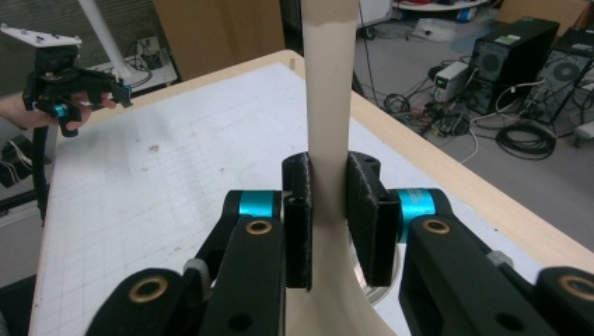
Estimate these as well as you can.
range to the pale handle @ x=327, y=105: 9.5 cm
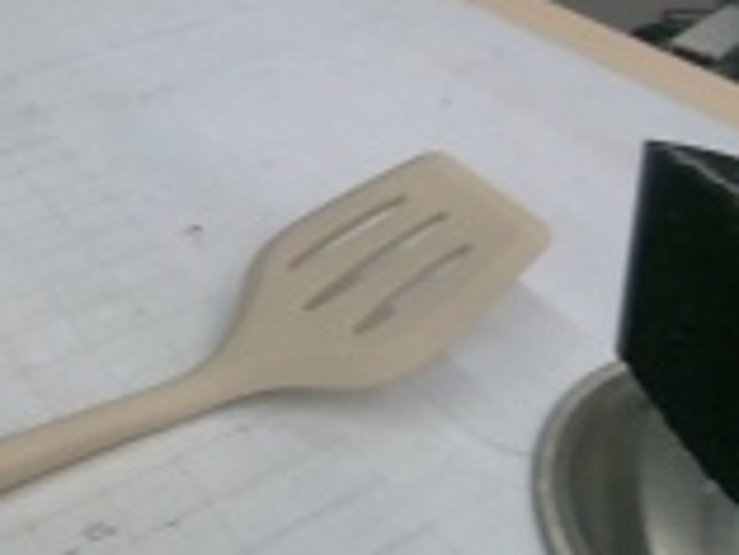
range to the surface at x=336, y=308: 33.0 cm
